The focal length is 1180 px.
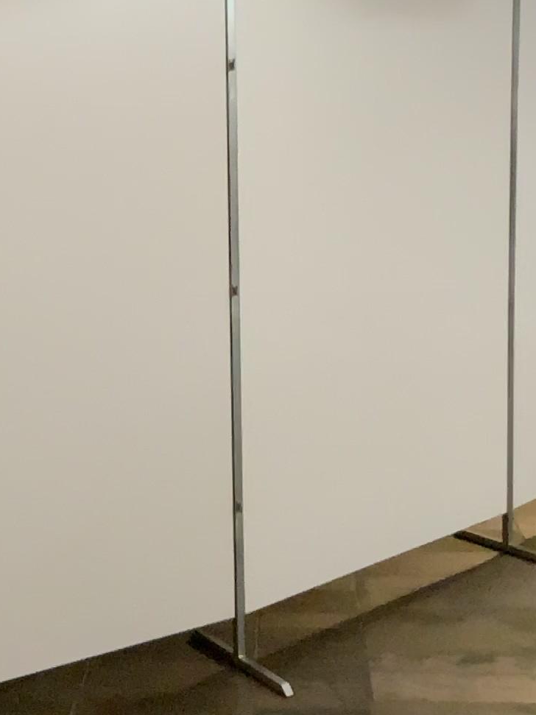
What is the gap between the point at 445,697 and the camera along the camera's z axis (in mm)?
3169

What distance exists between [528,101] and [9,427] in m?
2.09

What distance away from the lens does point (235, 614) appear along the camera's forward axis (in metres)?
3.37

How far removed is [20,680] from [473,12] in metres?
2.38

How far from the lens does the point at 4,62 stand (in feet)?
8.80

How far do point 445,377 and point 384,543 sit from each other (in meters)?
0.55

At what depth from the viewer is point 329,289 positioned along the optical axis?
3396mm

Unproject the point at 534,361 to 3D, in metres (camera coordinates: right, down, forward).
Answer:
(0.91, 0.01, 4.15)

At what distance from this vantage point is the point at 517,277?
4015mm

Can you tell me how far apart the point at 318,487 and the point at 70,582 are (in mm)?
814

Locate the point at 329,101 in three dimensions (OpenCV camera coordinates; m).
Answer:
(0.17, -0.72, 3.28)

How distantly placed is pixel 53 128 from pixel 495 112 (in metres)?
1.64

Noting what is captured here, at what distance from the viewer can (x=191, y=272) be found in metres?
3.09

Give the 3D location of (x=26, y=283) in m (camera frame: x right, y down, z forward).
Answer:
(-0.58, -0.18, 2.82)

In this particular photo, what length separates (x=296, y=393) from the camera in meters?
3.37

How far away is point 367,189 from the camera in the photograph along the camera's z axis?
136 inches

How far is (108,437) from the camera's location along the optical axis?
9.94 feet
